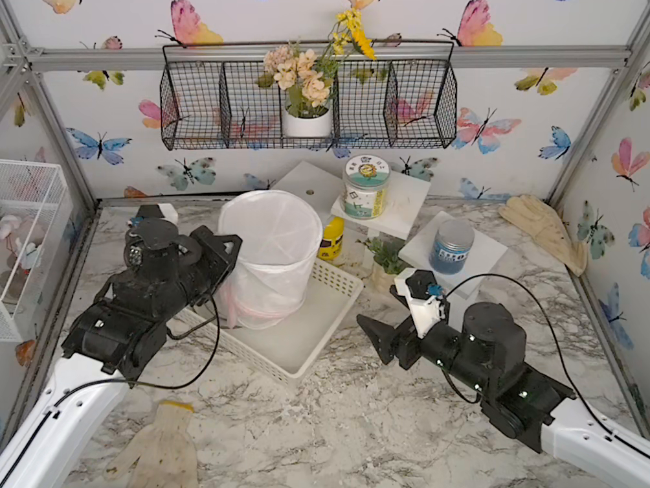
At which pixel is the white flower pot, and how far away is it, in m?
(320, 126), 0.929 m
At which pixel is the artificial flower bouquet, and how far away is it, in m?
(306, 79), 0.824 m
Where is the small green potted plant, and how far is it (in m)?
(386, 251), 1.007 m
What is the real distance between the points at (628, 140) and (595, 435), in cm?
73.8
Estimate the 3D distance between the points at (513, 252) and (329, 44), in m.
0.65
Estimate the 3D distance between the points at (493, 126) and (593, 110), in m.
0.20
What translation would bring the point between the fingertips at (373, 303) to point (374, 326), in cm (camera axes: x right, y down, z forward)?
-0.9, 2.5, -6.6
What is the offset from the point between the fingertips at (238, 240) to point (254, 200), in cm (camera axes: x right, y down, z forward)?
1.8, -6.4, 5.4
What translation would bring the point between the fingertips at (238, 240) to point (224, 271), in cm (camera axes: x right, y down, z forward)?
-0.7, 4.3, -9.4
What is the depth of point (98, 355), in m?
0.49
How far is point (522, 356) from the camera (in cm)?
59.9
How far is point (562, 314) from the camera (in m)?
1.03
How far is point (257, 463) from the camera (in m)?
0.84
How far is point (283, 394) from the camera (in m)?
0.92
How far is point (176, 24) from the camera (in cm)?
93.7
